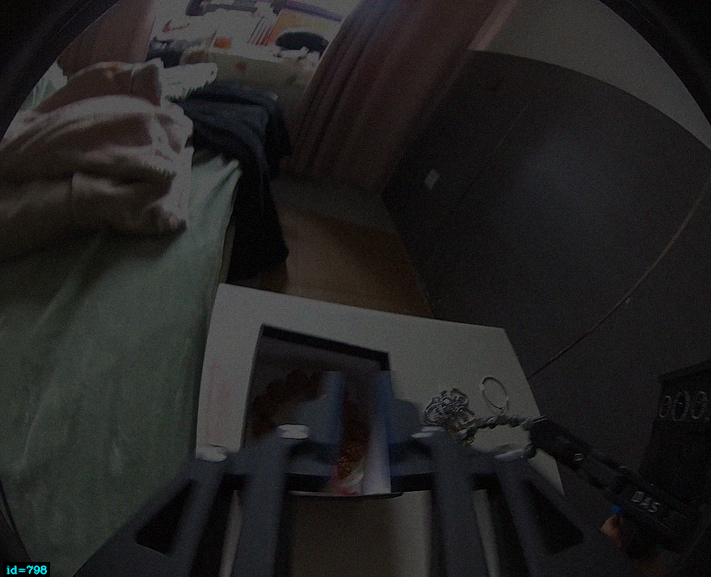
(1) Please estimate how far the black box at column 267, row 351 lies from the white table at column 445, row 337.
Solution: ~240 mm.
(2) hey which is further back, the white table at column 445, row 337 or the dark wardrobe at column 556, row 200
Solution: The dark wardrobe.
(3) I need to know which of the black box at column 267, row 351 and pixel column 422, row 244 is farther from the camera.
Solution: Pixel column 422, row 244.
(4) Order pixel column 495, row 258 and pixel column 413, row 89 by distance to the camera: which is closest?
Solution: Pixel column 495, row 258.
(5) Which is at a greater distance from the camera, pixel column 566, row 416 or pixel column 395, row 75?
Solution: Pixel column 395, row 75.
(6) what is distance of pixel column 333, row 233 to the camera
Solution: ~1194 mm.
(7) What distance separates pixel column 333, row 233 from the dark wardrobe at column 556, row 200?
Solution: ~912 mm.
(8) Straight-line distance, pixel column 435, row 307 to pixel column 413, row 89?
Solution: ~1133 mm.
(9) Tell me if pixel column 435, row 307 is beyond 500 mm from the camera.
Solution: Yes.
